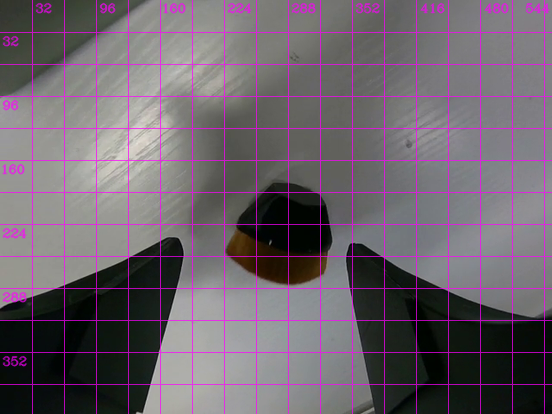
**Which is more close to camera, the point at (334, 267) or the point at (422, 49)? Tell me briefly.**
The point at (422, 49), I think.

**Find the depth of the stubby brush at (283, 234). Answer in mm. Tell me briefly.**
About 139 mm from the camera.

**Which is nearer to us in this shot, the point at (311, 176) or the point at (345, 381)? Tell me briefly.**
The closer one is the point at (311, 176).

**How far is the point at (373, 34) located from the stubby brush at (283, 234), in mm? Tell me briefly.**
Roughly 86 mm.

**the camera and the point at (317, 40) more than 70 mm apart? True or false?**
True

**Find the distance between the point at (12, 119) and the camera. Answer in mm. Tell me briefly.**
Approximately 139 mm.

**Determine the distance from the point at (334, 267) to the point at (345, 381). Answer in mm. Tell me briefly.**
roughly 86 mm

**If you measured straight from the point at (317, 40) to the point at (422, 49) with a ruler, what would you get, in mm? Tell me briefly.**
My estimate is 43 mm.

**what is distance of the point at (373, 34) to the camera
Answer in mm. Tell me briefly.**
Roughly 131 mm from the viewpoint.

